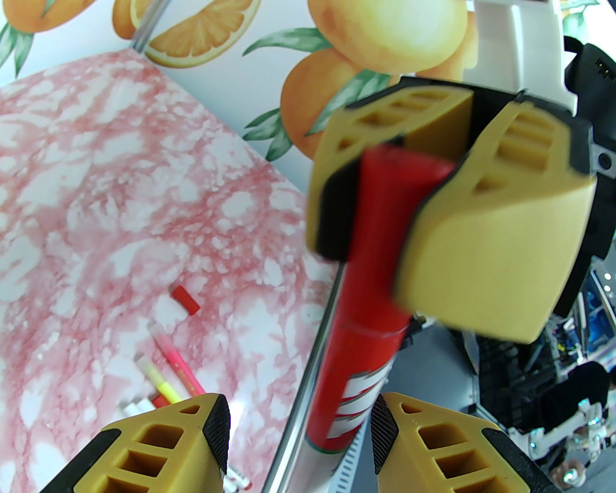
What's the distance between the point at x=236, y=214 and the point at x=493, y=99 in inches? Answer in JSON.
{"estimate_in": 18.7}
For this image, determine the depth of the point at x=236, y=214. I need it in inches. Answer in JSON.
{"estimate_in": 20.8}
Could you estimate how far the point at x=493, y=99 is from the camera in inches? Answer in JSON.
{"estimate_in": 3.3}
